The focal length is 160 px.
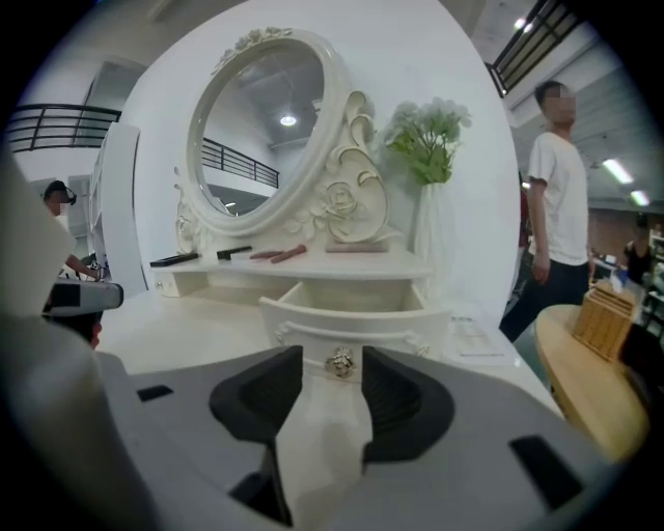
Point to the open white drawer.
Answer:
[353, 310]

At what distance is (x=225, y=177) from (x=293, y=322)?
465.8 centimetres

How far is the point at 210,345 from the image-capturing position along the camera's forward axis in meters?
0.170

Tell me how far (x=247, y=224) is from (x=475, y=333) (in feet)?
1.501

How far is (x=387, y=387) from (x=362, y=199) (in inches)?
10.88

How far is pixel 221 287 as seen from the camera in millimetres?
381

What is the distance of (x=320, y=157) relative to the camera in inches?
9.93

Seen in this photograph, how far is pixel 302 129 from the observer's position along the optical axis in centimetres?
360.2

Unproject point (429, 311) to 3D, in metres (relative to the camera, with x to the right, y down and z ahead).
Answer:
(0.078, 0.036, 0.116)

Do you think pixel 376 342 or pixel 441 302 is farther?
pixel 441 302

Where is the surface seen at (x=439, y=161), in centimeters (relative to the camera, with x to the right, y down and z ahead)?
(16.5, -17.0, 19.2)

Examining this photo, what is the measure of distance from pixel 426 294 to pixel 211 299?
46.3 centimetres

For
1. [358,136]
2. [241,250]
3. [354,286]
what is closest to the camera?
[354,286]

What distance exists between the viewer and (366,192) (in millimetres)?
263

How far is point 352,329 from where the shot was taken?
0.360ft

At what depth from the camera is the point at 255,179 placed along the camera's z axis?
12.957ft

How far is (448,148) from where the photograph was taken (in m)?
0.183

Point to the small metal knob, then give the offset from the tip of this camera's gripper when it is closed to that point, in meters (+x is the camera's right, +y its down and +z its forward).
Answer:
(339, 361), offset (0.010, 0.020, 0.004)

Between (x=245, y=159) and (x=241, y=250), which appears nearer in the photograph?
(x=241, y=250)
